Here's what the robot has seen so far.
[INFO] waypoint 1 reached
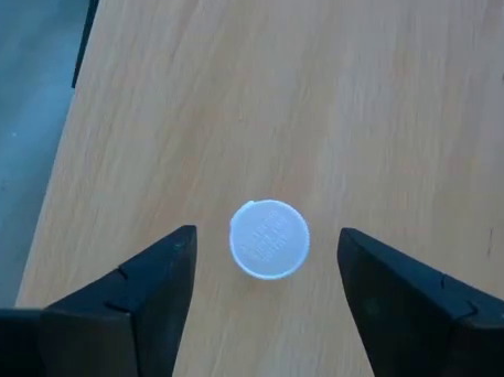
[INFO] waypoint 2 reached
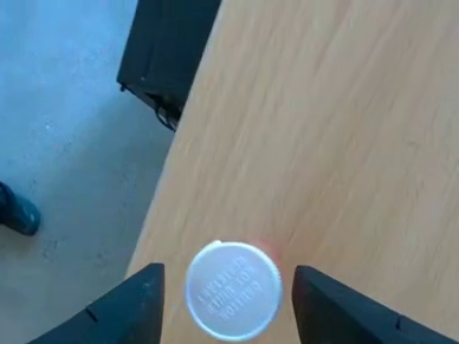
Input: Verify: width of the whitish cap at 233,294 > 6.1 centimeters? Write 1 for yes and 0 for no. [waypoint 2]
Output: 0
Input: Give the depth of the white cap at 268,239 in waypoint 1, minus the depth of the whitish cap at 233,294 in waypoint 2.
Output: 2.0 centimeters
